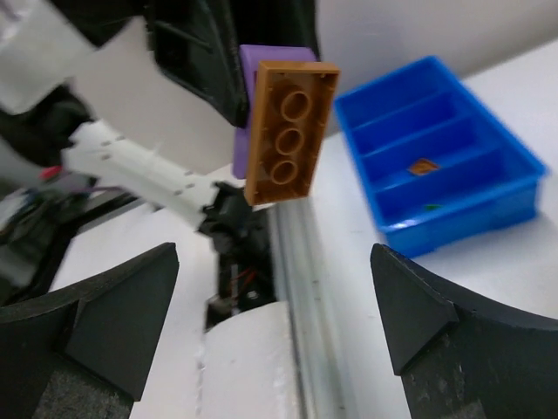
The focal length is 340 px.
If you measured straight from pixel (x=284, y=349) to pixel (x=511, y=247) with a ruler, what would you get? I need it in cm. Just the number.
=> 31.8
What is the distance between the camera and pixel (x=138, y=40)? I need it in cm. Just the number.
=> 62.0
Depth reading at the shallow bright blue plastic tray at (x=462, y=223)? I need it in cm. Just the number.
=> 41.4
